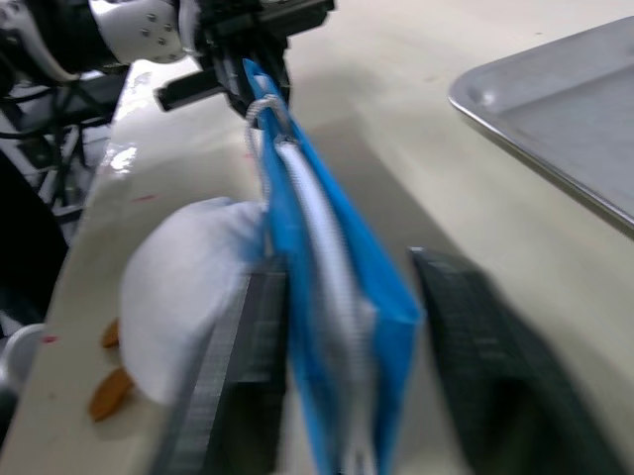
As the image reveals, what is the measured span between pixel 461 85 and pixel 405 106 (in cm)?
4.4

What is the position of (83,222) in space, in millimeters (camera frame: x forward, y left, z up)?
(264, 159, 8)

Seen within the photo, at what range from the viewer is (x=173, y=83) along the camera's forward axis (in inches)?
9.12

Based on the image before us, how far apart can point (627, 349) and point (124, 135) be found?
38.9 centimetres

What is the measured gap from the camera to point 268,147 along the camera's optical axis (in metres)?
0.137

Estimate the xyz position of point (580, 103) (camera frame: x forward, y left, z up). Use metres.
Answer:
(0.251, -0.173, 0.085)

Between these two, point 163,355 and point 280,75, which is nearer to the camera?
point 163,355

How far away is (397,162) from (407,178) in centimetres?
1.8

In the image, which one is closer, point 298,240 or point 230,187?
point 298,240

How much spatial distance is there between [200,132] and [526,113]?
0.250 metres

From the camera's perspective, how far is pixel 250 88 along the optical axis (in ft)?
0.650

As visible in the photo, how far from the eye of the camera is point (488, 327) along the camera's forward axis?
0.067 metres

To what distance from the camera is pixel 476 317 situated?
7.0 centimetres

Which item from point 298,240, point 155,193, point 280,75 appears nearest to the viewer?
point 298,240

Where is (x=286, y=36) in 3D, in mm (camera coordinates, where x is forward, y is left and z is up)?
(227, 17, 116)

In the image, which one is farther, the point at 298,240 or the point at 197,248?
the point at 197,248

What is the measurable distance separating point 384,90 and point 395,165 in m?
0.114

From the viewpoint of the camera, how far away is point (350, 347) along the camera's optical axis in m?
0.075

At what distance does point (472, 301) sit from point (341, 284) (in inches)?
1.00

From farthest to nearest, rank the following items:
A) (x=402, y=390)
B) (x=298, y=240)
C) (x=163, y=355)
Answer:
(x=163, y=355) → (x=298, y=240) → (x=402, y=390)

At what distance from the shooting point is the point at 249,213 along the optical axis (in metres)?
0.159

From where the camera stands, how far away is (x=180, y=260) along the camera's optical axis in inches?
5.61

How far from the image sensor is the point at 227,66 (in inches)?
8.29
